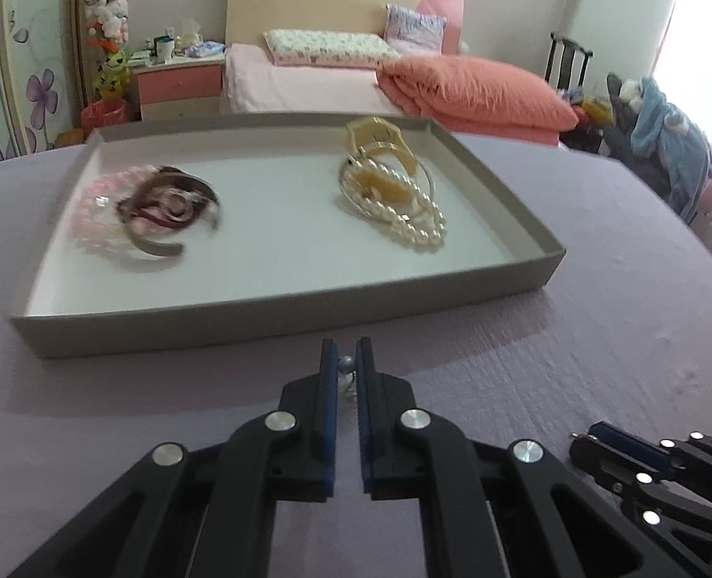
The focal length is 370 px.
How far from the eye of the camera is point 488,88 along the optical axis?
105.3 cm

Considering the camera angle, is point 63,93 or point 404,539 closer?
point 404,539

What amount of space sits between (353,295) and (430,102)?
1.125 metres

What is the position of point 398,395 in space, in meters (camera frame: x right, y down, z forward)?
(0.011, 0.027, 0.089)

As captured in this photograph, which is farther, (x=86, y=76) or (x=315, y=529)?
(x=86, y=76)

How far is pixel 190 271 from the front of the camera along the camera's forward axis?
0.196 m

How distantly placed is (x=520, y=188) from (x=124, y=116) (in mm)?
1831

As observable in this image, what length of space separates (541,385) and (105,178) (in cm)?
32.9

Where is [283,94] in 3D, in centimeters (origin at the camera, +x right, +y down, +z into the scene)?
(-26.7, -71.1, 118.3)

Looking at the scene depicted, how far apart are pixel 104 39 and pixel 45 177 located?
5.831 ft

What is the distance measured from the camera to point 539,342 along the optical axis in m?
0.206

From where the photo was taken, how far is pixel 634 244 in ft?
1.062

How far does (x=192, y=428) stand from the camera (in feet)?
0.456

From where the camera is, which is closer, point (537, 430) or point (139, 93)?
point (537, 430)

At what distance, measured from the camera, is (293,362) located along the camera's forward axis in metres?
0.172

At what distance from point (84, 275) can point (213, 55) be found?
177.6 cm

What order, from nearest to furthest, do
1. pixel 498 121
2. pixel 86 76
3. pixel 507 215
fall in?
pixel 507 215
pixel 498 121
pixel 86 76

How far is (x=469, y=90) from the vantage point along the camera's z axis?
1031 millimetres

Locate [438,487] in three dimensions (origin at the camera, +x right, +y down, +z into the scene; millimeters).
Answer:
(15, 36, 58)

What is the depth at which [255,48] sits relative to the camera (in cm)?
155.2

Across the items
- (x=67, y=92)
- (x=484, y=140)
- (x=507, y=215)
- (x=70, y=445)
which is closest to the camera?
(x=70, y=445)

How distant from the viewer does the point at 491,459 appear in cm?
7.0

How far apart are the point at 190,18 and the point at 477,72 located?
155.0 cm
